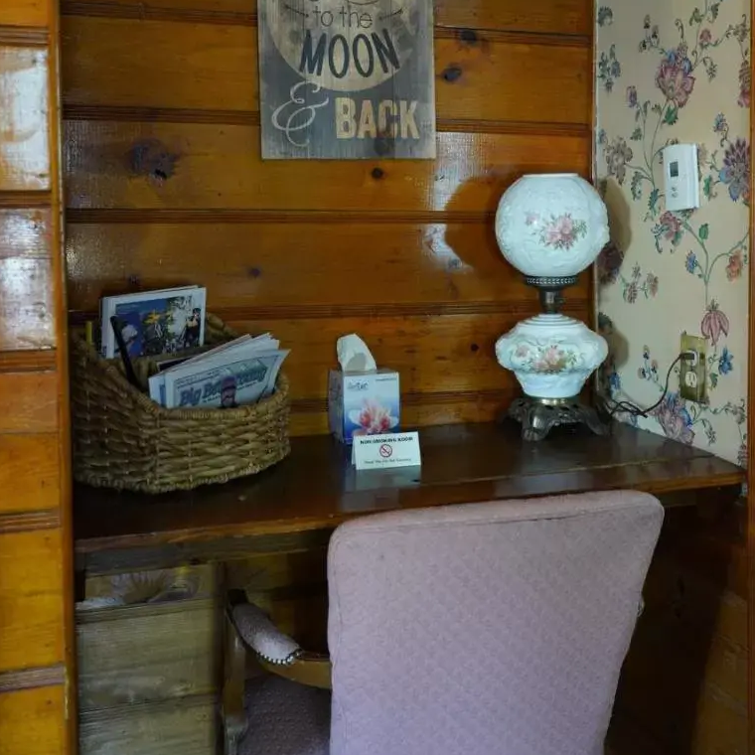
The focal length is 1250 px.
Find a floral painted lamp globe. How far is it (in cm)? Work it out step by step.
Pixel: (551, 264)
Endpoints: (548, 431), (551, 174)
Apparent size = √((551 − 548)² + (431 − 174)²) = 257 px
Real size ≈ 48.5 cm
Distance = focal length × real size / apparent size = 1250 × 48.5 / 257 = 235.9 cm
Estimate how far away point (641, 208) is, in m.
2.423
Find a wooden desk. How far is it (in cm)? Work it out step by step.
Pixel: (350, 492)
Endpoints: (79, 529), (726, 460)
Apparent size = √((726 − 79)² + (529 − 460)²) = 651 px
Real size ≈ 108.4 cm
Distance = focal length × real size / apparent size = 1250 × 108.4 / 651 = 208.1 cm
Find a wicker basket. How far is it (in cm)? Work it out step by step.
Pixel: (166, 434)
Endpoints: (74, 415), (288, 447)
Apparent size = √((288 − 74)² + (447 − 415)²) = 216 px
Real size ≈ 35.4 cm
Distance = focal length × real size / apparent size = 1250 × 35.4 / 216 = 204.9 cm
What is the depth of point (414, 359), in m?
2.488
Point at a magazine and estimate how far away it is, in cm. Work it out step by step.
Pixel: (223, 378)
Endpoints: (161, 394), (286, 356)
Apparent size = √((286 − 161)² + (394 − 356)²) = 131 px
Real size ≈ 22.4 cm
Distance = focal length × real size / apparent size = 1250 × 22.4 / 131 = 213.7 cm
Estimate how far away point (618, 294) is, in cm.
251.3
